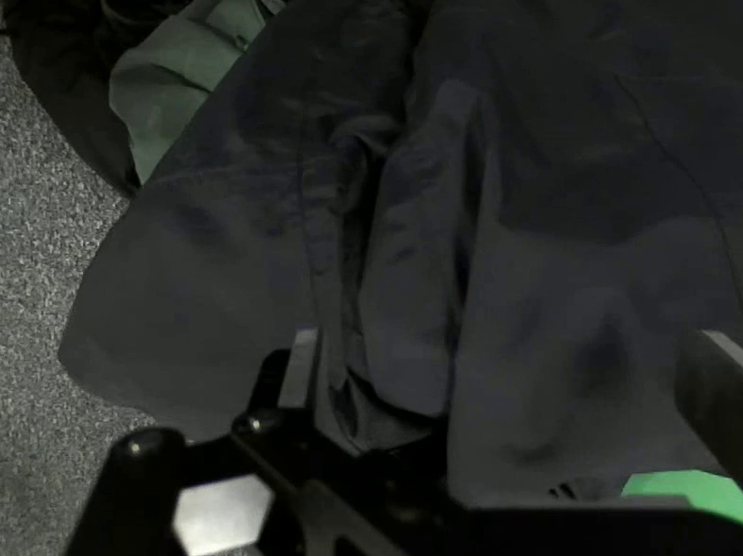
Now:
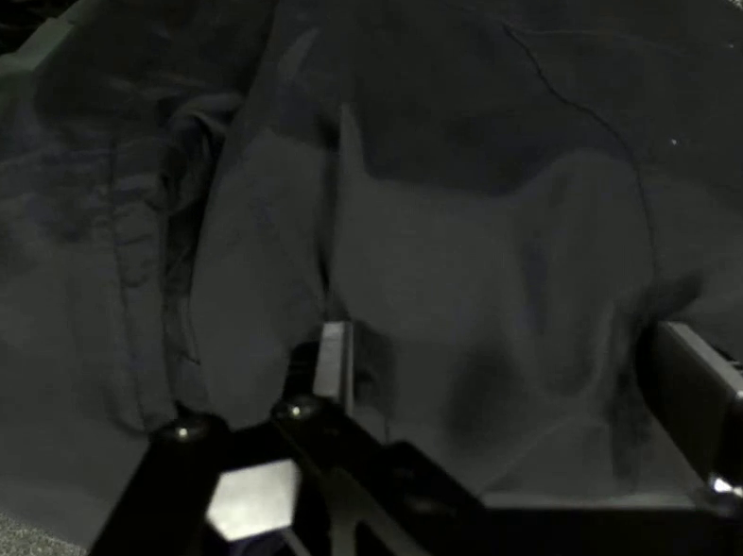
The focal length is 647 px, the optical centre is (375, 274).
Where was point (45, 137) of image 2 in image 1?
[246, 152]
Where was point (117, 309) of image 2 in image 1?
[309, 290]
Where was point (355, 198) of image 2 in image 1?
[499, 213]
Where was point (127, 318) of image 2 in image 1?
[316, 298]
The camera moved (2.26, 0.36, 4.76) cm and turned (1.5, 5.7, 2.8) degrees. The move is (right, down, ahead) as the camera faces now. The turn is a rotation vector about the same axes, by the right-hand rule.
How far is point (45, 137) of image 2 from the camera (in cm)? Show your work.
Same point in image 1: (246, 152)
Lens distortion: small
Corrected for the turn = (246, 152) rotated by (-1.5, -5.7, -2.8) degrees = (173, 175)
Disparity in x = 173 − 45 = 128 px
Pixels from centre = 173 − 375 = -202 px
Depth = (focal length × move right − pixels from centre × move ahead) / disparity = (647 × 2.26 − (-202) × 4.76) / 128 = (1462.22 − (-961.52)) / 128 = 2423.74 / 128 = 18.9 cm
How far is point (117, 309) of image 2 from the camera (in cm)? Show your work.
Same point in image 1: (309, 290)
Lens distortion: small
Corrected for the turn = (309, 290) rotated by (-1.5, -5.7, -2.8) degrees = (244, 312)
Disparity in x = 244 − 117 = 127 px
Pixels from centre = 244 − 375 = -131 px
Depth = (focal length × move right − pixels from centre × move ahead) / disparity = (647 × 2.26 − (-131) × 4.76) / 127 = (1462.22 − (-623.56)) / 127 = 2085.78 / 127 = 16.4 cm
